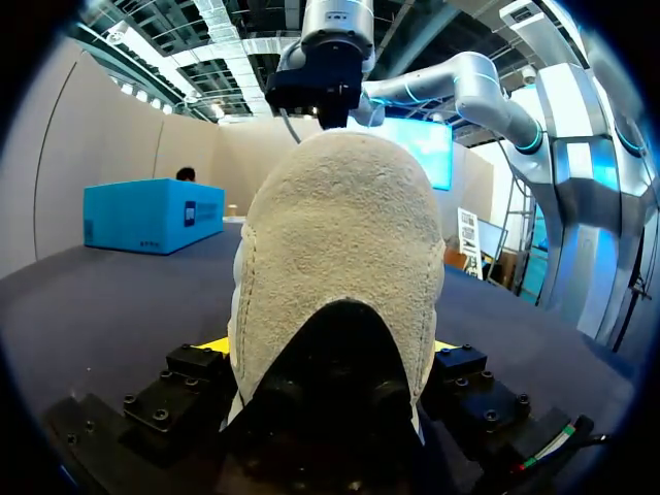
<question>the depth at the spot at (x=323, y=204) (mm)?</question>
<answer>62 millimetres.</answer>
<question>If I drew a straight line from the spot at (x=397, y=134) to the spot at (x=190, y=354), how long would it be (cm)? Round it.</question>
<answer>215 centimetres.</answer>
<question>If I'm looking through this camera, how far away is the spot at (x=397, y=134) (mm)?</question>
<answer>1753 millimetres.</answer>
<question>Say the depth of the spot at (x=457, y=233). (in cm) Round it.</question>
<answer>216 centimetres.</answer>
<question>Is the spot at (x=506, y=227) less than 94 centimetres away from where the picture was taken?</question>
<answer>No.</answer>
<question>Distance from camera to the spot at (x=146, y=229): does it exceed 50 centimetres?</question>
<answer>No.</answer>
